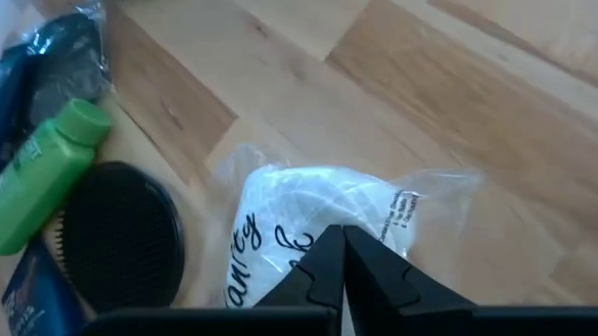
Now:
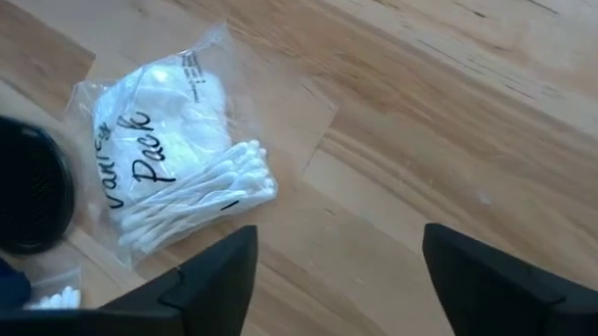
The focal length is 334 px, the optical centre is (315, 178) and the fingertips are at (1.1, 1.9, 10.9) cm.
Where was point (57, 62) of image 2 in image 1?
[194, 115]
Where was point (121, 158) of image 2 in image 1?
[260, 274]
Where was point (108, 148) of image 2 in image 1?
[252, 257]
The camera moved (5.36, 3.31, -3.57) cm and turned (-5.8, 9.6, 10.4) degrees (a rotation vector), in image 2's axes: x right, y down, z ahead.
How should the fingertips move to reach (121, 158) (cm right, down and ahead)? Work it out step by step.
Same point in image 1: (260, 274)
Lens distortion: small
Corrected for the turn = (260, 274) rotated by (5.8, -9.6, -10.4) degrees = (219, 255)
Disparity in x = 219 - 121 = 98 px
Pixels from centre = 219 - 315 = -96 px
Depth = (focal length * move right - pixels from centre * move ahead) / disparity = (334 * 5.36 - (-96) * (-3.57)) / 98 = (1790.24 - 342.72) / 98 = 1447.52 / 98 = 14.8 cm
Right of the camera = (x - centre x) * depth / focal length = (121 - 315) * 14.8 / 334 = -8.6 cm
Down from the camera = (y - centre y) * depth / focal length = (158 - 178) * 14.8 / 334 = -0.9 cm
Offset = (right, down, depth) - fingertips = (-8.6, -0.9, 14.8) - (1.1, 1.9, 10.9) = (-9.7, -2.8, 3.9) cm
Is that point where the fingertips would close? no
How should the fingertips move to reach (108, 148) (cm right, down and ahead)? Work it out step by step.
Same point in image 1: (252, 257)
Lens distortion: small
Corrected for the turn = (252, 257) rotated by (5.8, -9.6, -10.4) degrees = (207, 240)
Disparity in x = 207 - 108 = 99 px
Pixels from centre = 207 - 315 = -108 px
Depth = (focal length * move right - pixels from centre * move ahead) / disparity = (334 * 5.36 - (-108) * (-3.57)) / 99 = (1790.24 - 385.56) / 99 = 1404.68 / 99 = 14.2 cm
Right of the camera = (x - centre x) * depth / focal length = (108 - 315) * 14.2 / 334 = -8.8 cm
Down from the camera = (y - centre y) * depth / focal length = (148 - 178) * 14.2 / 334 = -1.3 cm
Offset = (right, down, depth) - fingertips = (-8.8, -1.3, 14.2) - (1.1, 1.9, 10.9) = (-9.9, -3.2, 3.3) cm
Is that point where the fingertips would close? no
